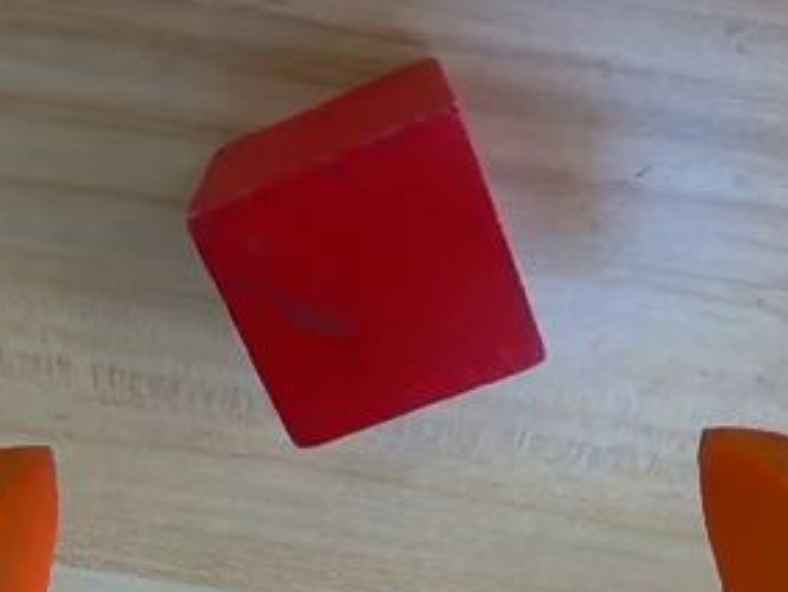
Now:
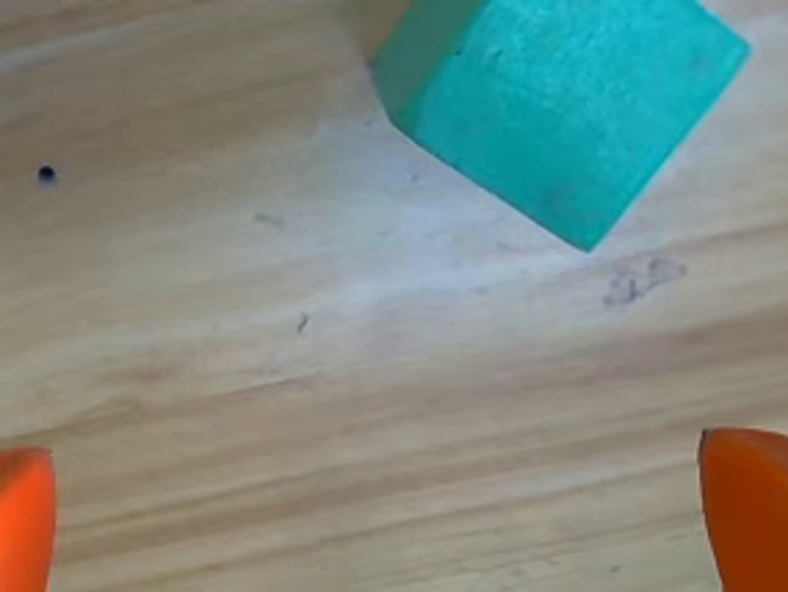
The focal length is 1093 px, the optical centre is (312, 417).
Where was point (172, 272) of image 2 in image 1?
out of view
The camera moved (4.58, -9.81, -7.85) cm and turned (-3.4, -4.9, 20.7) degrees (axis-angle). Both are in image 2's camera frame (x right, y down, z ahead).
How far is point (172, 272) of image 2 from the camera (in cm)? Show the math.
In image 1: out of view, so can't triangulate
Depth by eye ≈ 22.0 cm
